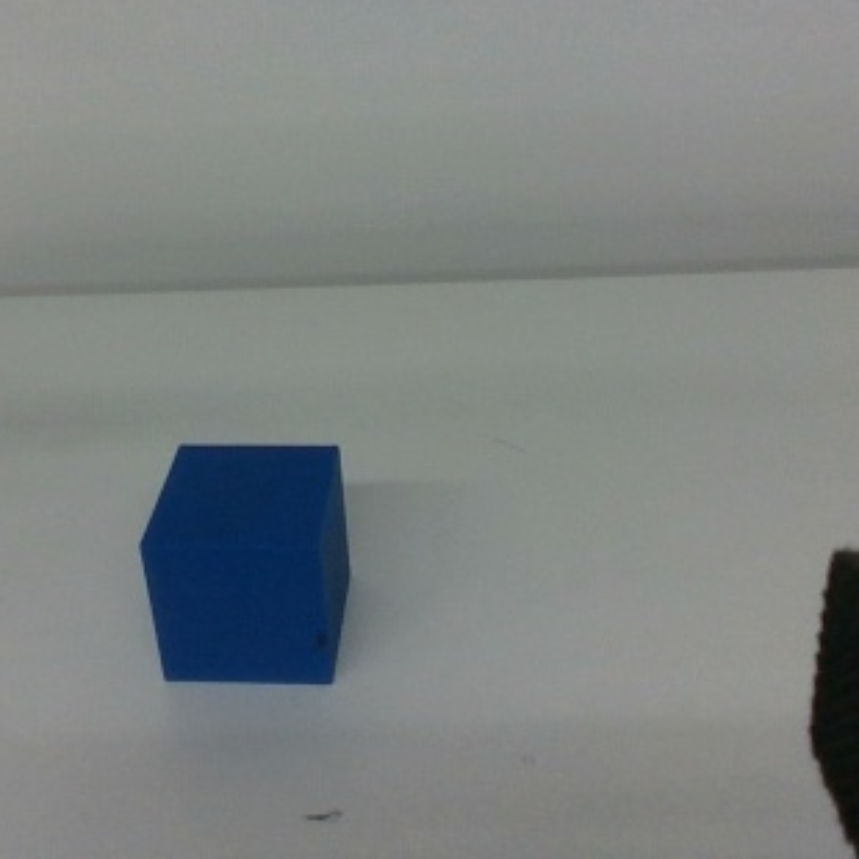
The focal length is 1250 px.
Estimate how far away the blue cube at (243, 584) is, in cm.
35.9
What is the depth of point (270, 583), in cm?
34.5
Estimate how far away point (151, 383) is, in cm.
51.8
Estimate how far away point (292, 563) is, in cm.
34.0
